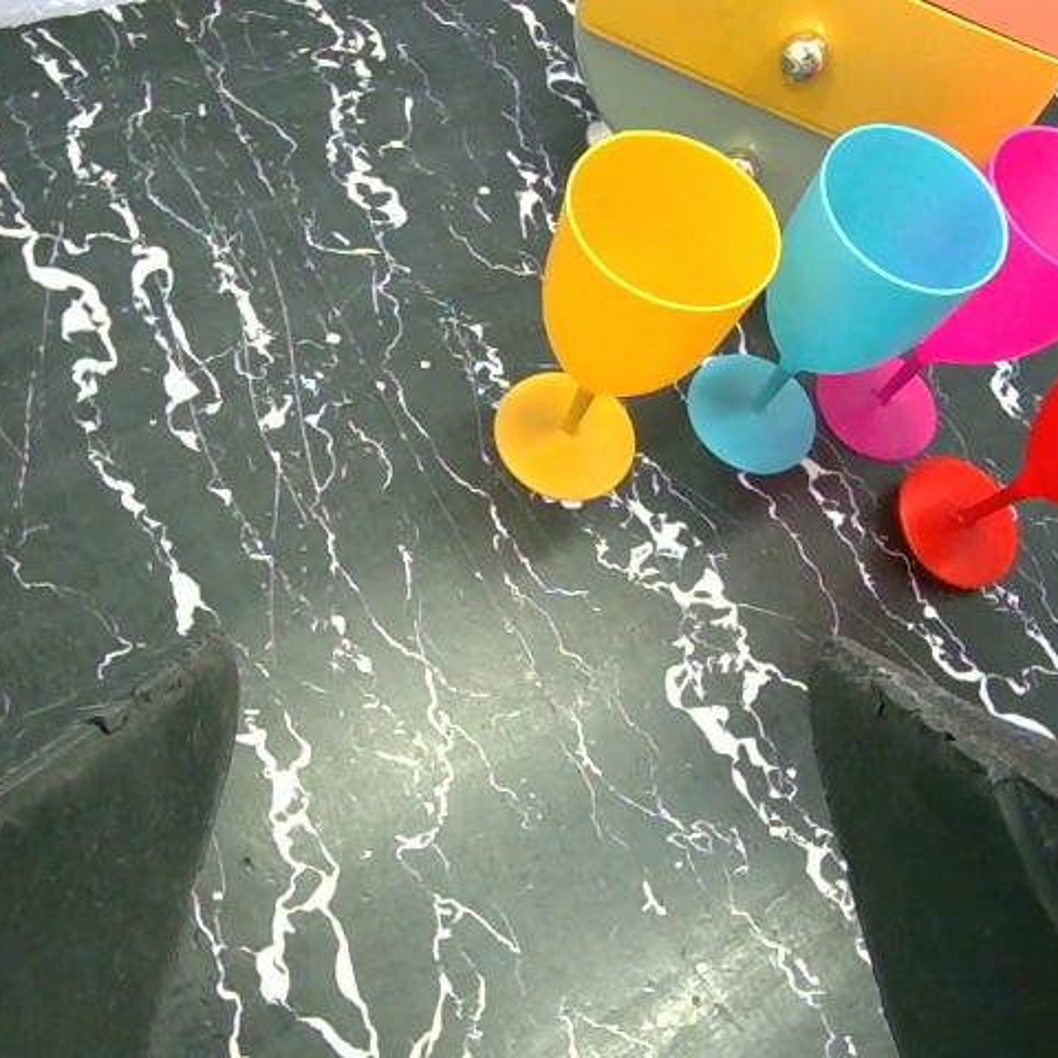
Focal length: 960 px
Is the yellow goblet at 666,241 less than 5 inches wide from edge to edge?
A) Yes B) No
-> A)
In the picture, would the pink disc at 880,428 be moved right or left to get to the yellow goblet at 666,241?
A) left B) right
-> A)
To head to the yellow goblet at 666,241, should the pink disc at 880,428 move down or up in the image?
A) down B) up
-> B)
